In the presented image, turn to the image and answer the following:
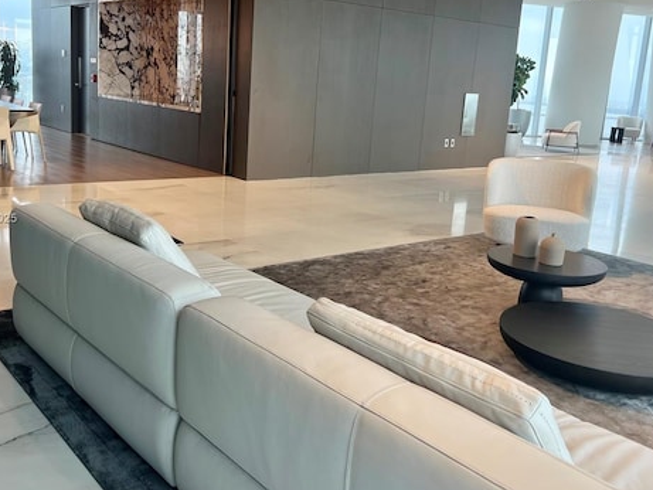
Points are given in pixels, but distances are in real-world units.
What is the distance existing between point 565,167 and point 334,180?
162 inches

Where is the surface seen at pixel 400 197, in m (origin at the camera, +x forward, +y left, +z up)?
(8.21, -0.90, 0.59)

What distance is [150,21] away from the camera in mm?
10482

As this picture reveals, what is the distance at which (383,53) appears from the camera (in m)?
9.75

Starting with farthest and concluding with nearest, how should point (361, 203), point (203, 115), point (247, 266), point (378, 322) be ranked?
point (203, 115) > point (361, 203) > point (247, 266) > point (378, 322)

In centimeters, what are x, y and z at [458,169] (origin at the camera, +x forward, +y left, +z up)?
(1129, -221, 128)

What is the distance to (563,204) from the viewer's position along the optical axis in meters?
5.61

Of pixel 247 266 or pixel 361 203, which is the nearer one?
pixel 247 266

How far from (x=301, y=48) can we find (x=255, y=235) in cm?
396

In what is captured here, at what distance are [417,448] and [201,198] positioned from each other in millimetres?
6301

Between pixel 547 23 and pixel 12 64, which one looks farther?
pixel 547 23

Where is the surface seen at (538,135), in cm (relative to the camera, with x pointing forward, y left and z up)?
(1939, -609, 317)

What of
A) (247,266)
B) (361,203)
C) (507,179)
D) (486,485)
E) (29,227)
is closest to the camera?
(486,485)

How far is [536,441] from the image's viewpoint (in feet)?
4.39

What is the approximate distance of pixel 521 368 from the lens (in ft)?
11.1

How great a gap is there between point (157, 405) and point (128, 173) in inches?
278

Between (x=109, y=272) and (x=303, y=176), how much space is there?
7100 mm

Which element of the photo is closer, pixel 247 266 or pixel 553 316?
pixel 553 316

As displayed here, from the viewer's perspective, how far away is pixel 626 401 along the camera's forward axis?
3.08 m

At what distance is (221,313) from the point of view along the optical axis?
73.4 inches

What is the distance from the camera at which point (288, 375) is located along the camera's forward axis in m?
1.55

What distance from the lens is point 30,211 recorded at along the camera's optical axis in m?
3.00

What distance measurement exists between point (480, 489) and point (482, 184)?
8.85 meters
